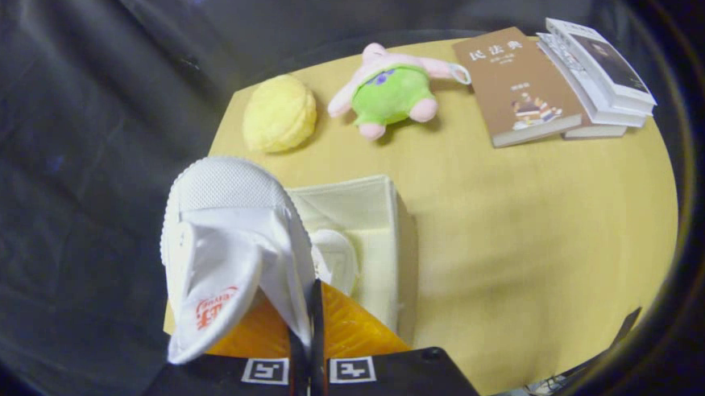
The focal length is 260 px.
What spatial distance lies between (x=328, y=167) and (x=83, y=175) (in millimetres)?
623

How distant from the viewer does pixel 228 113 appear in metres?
0.657

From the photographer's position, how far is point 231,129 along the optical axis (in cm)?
61.5

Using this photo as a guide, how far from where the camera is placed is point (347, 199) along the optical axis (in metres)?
0.257

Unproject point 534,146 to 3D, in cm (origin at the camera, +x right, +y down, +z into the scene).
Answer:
(29.7, -8.7, 34.2)

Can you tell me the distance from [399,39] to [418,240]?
25.26 inches

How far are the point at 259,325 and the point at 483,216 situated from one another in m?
0.329

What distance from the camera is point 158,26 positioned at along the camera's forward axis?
47.9 centimetres

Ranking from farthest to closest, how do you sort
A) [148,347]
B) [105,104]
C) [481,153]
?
[148,347] > [105,104] > [481,153]

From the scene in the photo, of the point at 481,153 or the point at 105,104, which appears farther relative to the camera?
the point at 105,104

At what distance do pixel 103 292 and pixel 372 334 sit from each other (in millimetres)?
760

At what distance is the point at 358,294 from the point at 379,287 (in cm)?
3.1

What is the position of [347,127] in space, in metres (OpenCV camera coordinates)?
(-0.006, -0.149, 0.473)

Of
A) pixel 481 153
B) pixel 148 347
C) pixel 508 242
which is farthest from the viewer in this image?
pixel 148 347

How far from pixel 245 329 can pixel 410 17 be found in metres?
0.793

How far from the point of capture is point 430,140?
1.344 ft

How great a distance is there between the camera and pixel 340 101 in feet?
1.380

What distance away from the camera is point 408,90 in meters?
0.346

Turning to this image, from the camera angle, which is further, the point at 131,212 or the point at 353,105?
the point at 131,212

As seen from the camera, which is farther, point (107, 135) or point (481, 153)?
point (107, 135)

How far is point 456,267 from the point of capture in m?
0.324

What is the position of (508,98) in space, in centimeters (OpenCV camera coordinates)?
(25.4, -17.1, 33.5)

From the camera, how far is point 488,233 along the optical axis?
12.82 inches
